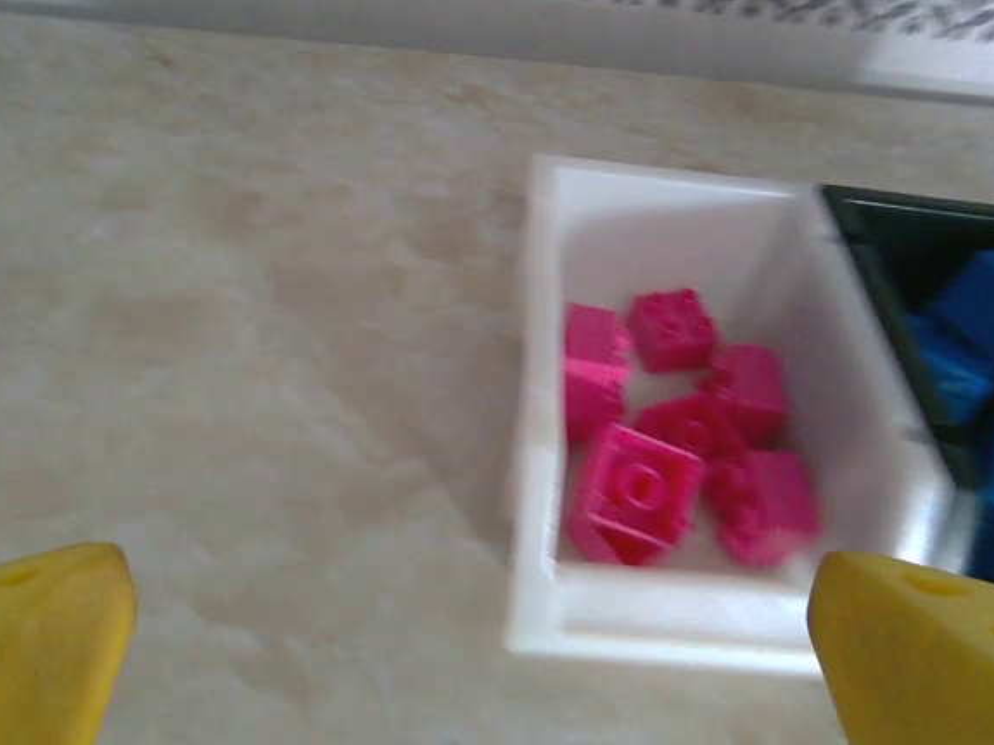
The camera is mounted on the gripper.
| the blue lego at (963, 374) ahead of fingertips along the approach axis | 16.2 centimetres. |
| the square blue plastic brick at (982, 305) ahead of fingertips along the approach axis | 18.8 centimetres. |
| the blue lego at (963, 374) lateral offset from jaws | Right by 19.3 centimetres. |
| the square blue plastic brick at (982, 305) horizontal side vs hand | Right. |
